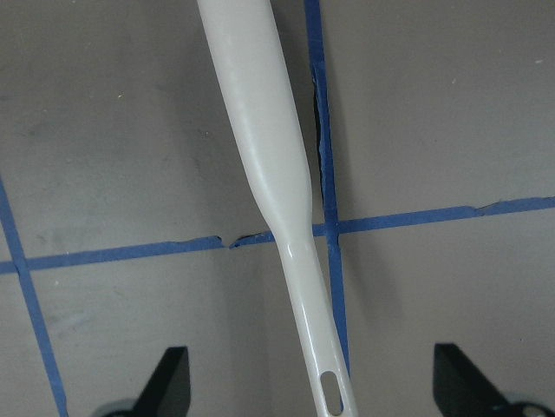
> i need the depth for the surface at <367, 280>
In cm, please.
31.3 cm
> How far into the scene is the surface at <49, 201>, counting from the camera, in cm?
29.1 cm
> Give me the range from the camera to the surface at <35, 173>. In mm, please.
285 mm
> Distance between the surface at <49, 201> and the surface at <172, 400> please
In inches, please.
8.9 in
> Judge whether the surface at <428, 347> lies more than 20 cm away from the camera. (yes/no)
yes
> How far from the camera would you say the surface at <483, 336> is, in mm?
329 mm
